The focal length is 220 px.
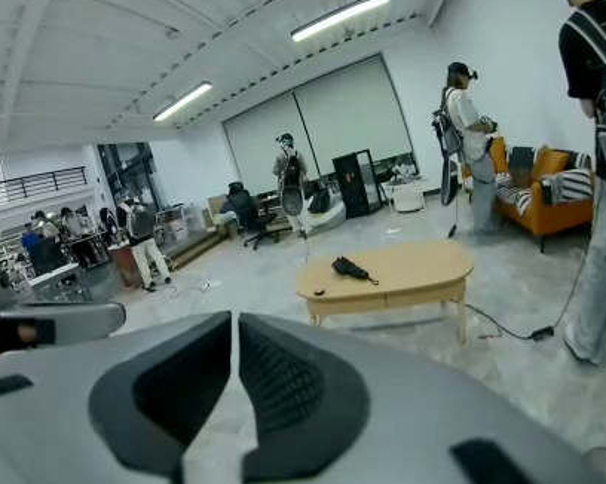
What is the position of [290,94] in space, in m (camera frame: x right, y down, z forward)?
(-0.108, -2.904, 3.922)

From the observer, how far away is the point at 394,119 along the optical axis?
376.9 centimetres

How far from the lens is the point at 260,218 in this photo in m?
3.87

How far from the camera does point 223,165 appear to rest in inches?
179.55

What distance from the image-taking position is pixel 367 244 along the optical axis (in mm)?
2840

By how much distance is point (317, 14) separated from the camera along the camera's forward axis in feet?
6.99

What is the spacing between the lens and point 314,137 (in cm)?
416.0

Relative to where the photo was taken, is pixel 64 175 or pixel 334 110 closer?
pixel 334 110

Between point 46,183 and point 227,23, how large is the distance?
8.21 metres

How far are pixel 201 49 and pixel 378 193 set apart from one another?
3.52 meters

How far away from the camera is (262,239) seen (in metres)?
4.13

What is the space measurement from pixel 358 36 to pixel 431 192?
9.838 ft

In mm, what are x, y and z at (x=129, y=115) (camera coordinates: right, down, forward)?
(-2687, -2043, 2517)

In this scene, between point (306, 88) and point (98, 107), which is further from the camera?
point (306, 88)

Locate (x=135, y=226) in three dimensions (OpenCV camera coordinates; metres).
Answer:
(-2.348, -0.168, 2.609)

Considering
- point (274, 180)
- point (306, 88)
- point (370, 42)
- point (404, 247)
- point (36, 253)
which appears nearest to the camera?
point (404, 247)

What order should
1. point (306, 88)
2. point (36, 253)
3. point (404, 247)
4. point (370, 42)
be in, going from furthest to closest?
point (306, 88)
point (370, 42)
point (36, 253)
point (404, 247)

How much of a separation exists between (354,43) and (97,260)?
6991mm

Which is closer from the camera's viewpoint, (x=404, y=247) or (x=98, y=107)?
(x=404, y=247)

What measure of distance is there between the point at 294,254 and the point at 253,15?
297.6 centimetres

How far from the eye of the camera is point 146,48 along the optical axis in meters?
1.48

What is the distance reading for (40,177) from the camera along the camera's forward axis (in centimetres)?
397.5

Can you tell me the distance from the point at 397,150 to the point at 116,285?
18.065ft
